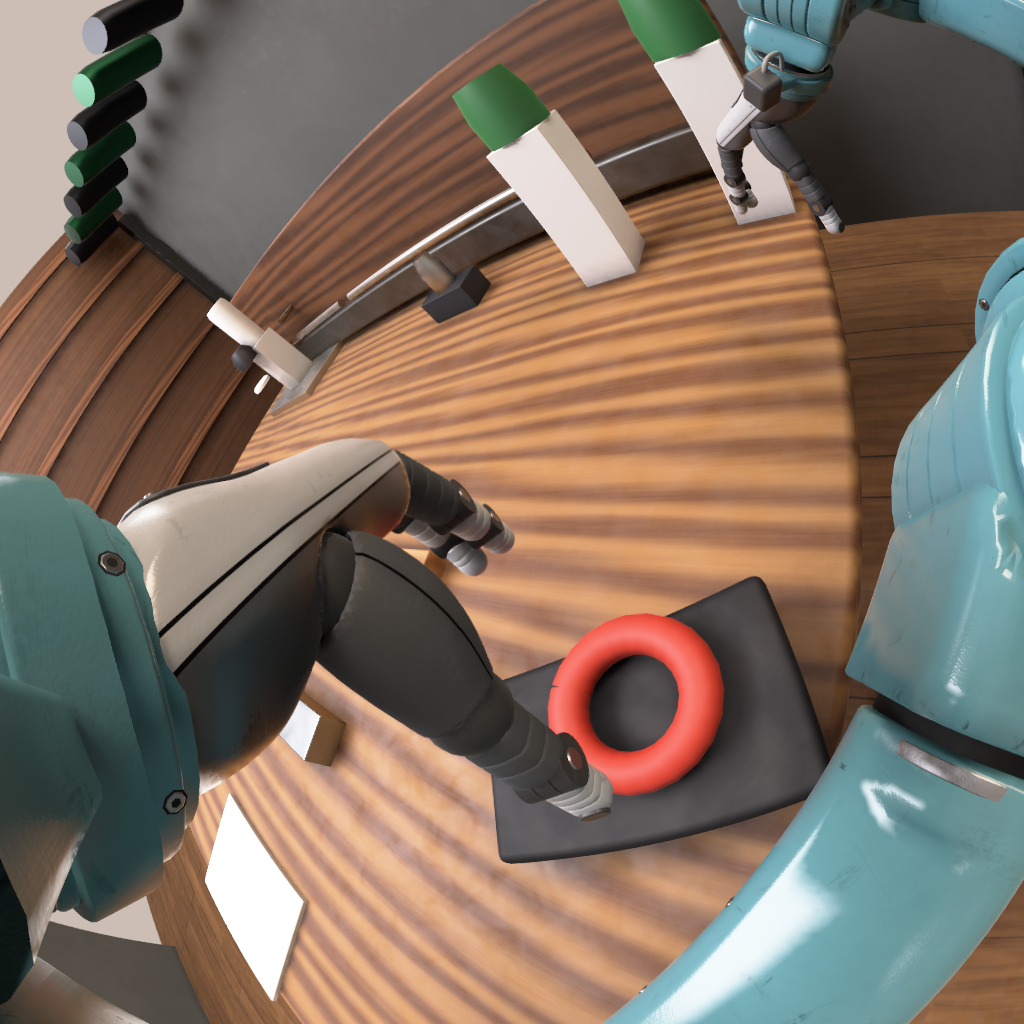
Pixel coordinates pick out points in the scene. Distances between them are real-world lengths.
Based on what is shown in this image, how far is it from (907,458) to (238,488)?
189mm

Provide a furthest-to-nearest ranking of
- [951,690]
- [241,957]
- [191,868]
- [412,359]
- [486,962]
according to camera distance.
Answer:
[191,868], [241,957], [412,359], [486,962], [951,690]

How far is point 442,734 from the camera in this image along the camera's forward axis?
92 millimetres

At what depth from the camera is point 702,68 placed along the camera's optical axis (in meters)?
0.344

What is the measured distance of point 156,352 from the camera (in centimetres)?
206.7

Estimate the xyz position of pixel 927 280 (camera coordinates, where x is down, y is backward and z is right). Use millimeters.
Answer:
(-836, -1078, 1500)

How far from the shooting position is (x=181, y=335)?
7.130 feet

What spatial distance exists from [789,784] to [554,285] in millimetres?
778

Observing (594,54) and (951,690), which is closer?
(951,690)

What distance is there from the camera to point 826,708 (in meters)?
0.237

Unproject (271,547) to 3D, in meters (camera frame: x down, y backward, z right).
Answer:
(0.006, -0.066, -0.037)

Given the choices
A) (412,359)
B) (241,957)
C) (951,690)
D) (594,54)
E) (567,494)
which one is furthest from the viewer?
(241,957)

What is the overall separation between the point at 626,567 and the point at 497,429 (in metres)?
0.300

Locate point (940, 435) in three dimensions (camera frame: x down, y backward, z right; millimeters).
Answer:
(-22, -94, 122)

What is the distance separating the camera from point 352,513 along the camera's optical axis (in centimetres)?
9.5

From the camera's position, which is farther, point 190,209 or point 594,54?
point 190,209

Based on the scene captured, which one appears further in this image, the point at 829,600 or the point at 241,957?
the point at 241,957

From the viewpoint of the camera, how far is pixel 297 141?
1295 mm

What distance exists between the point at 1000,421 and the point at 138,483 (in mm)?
2943

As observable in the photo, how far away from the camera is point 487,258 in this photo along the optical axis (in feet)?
3.450

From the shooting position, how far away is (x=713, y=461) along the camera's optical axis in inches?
15.28

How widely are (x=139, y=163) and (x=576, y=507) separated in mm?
2832

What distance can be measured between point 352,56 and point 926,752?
1.865 metres
